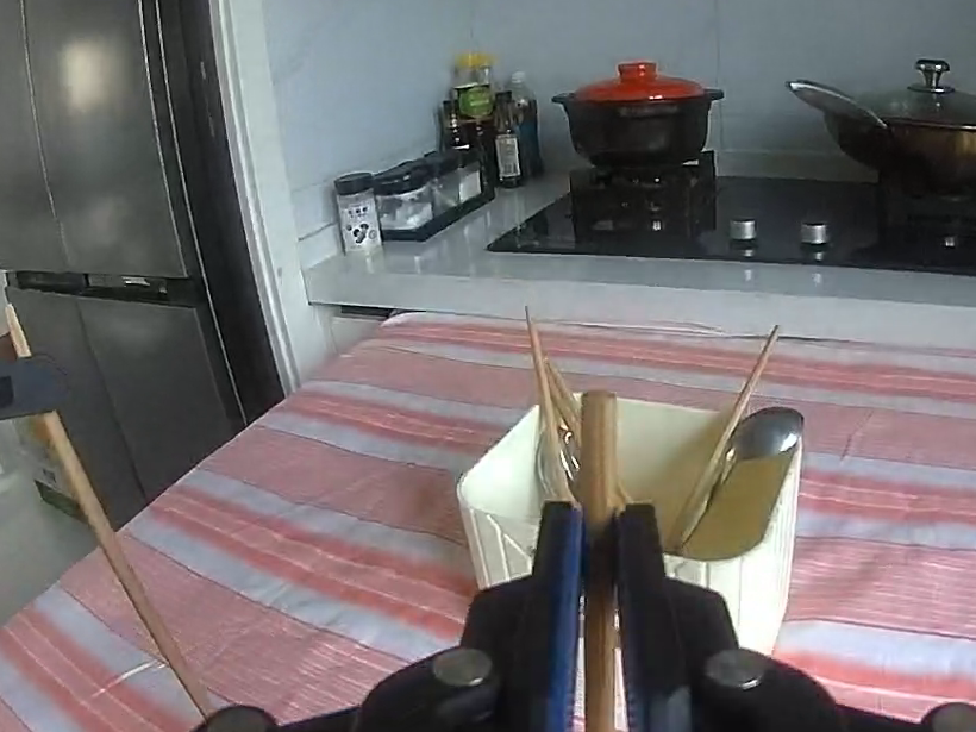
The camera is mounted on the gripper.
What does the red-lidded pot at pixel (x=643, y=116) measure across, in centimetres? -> 20.1 cm.
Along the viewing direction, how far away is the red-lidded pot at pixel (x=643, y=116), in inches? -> 38.0 in.
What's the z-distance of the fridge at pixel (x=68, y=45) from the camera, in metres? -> 0.902 m.
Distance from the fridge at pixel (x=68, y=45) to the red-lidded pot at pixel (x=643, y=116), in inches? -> 37.2 in.
